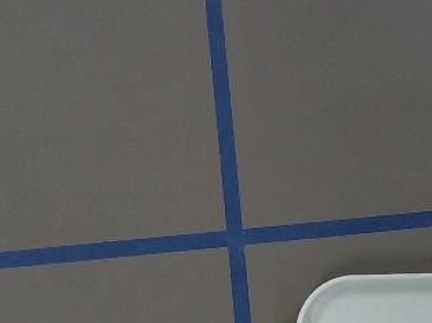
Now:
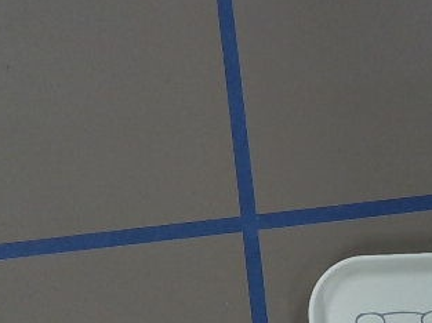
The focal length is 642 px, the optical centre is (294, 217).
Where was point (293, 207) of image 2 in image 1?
[281, 222]
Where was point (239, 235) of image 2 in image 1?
[224, 250]
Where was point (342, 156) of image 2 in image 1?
[333, 170]
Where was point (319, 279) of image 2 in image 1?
[307, 298]
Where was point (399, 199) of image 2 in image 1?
[391, 216]
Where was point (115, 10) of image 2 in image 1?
[97, 9]
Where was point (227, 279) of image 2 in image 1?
[211, 296]
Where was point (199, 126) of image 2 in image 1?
[184, 135]
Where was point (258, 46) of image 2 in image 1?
[248, 52]
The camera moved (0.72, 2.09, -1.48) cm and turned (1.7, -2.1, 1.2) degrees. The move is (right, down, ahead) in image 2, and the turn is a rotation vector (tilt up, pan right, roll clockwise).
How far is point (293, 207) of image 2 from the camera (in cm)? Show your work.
Match in image 1: (281, 222)
Lens distortion: small
Without the rotation = (281, 222) rotated by (-1.7, 2.1, -1.2) degrees = (305, 241)
Parallax in y = 241 - 207 = 34 px
Pixels from centre = 241 - 217 = 24 px
Depth = (focal length · move down - pixels from centre · move ahead) / parallax = (642 · 2.09 - 24 · (-1.48)) / 34 = (1341.78 - (-35.52)) / 34 = 1377.3 / 34 = 40.5 cm
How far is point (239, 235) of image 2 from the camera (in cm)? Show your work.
Match in image 1: (224, 250)
Lens distortion: small
Without the rotation = (224, 250) rotated by (-1.7, 2.1, -1.2) degrees = (249, 270)
Parallax in y = 270 - 235 = 35 px
Pixels from centre = 270 - 217 = 53 px
Depth = (focal length · move down - pixels from centre · move ahead) / parallax = (642 · 2.09 - 53 · (-1.48)) / 35 = (1341.78 - (-78.44)) / 35 = 1420.22 / 35 = 40.6 cm
